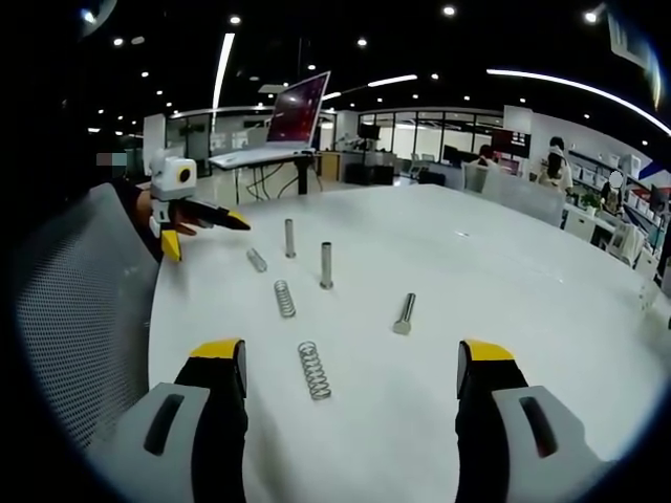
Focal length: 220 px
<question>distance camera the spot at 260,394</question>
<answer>13.4cm</answer>
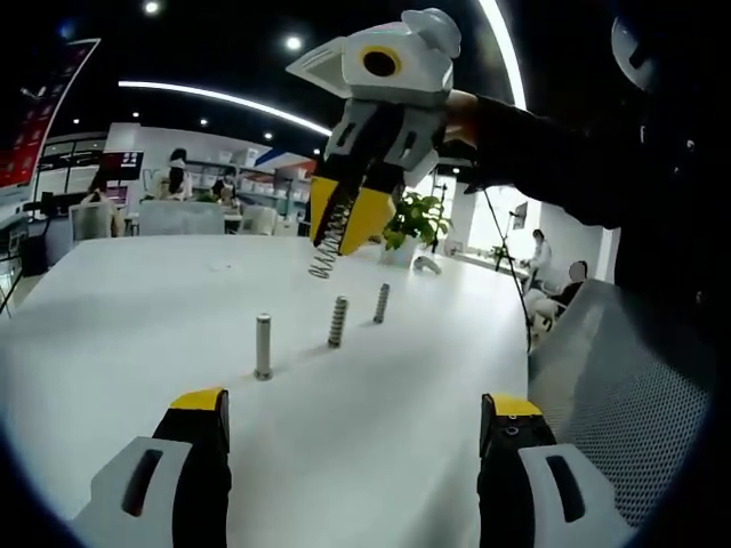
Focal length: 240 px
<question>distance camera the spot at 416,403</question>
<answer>19.2cm</answer>
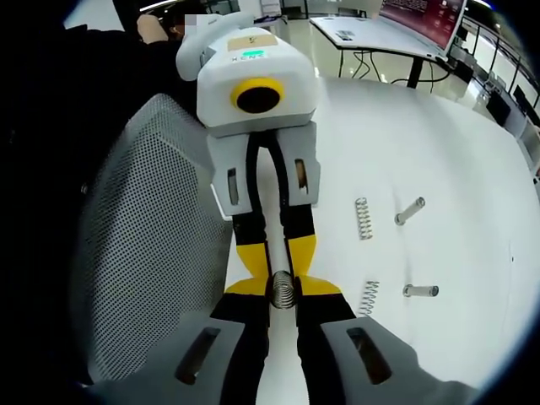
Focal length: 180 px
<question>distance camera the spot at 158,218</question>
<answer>16.9cm</answer>
